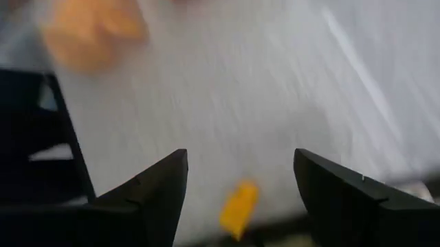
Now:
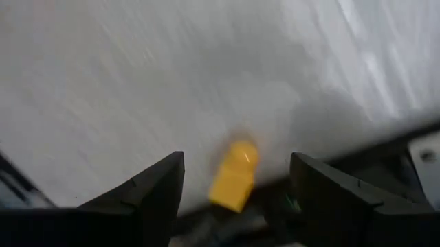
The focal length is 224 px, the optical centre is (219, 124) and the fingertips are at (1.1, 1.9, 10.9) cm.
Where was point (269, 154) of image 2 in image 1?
[269, 198]
